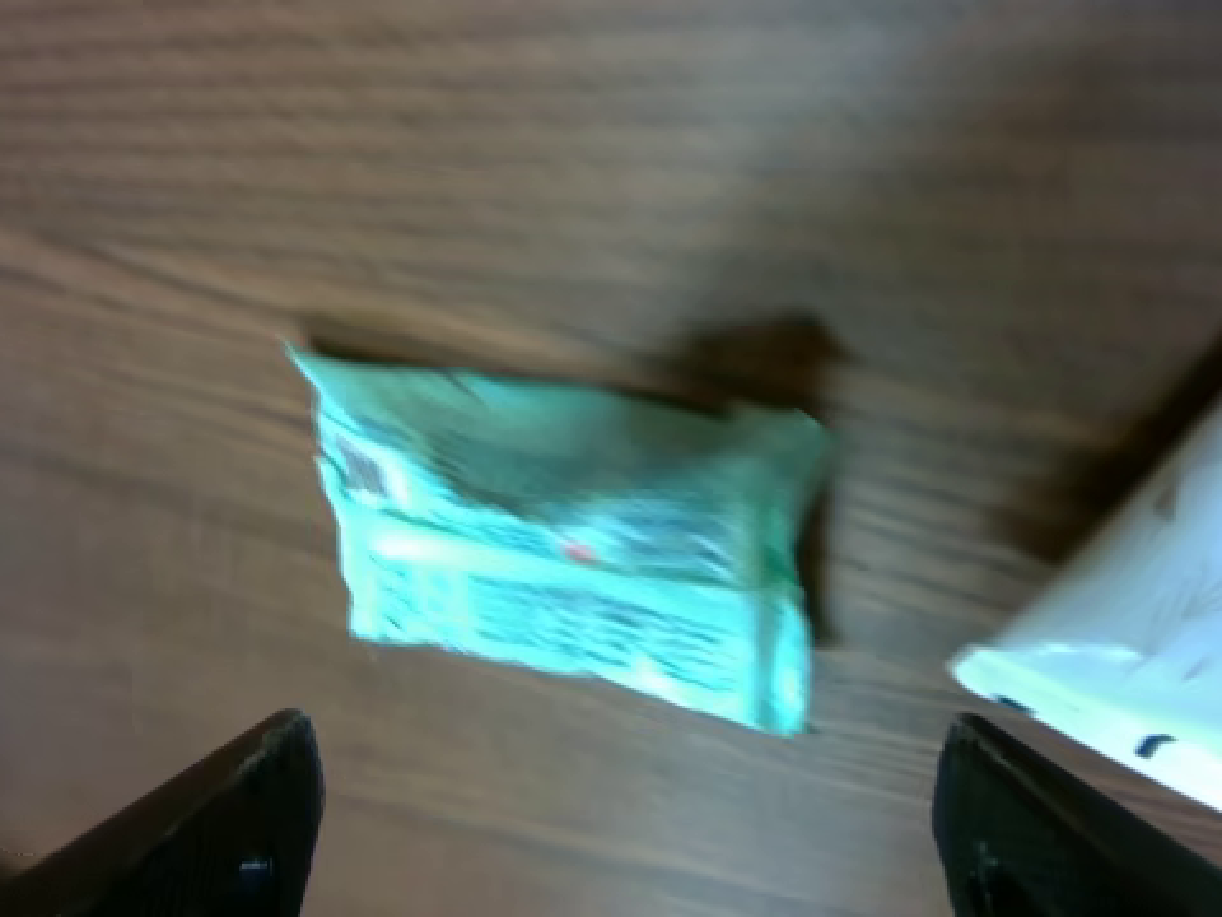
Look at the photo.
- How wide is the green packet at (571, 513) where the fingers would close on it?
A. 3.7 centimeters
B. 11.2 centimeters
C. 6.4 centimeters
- C
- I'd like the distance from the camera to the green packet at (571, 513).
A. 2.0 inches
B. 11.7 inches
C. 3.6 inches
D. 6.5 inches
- D
